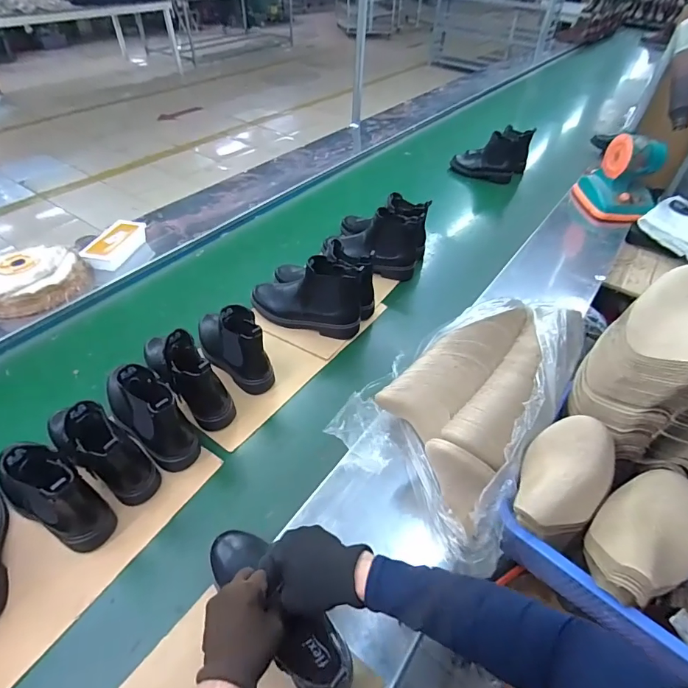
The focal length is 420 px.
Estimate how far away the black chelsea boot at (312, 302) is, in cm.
93.6
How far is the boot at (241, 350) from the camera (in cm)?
84.9
